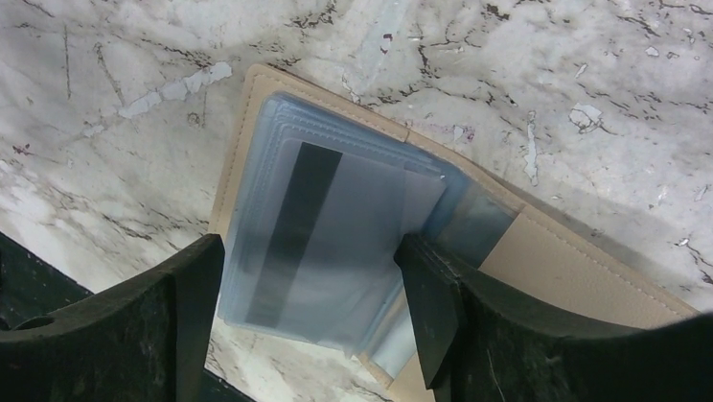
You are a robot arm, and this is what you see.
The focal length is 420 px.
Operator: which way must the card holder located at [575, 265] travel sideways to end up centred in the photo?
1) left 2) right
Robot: 1)
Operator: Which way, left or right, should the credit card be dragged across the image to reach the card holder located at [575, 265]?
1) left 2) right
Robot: 2)
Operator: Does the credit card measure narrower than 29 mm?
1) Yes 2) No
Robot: 1)
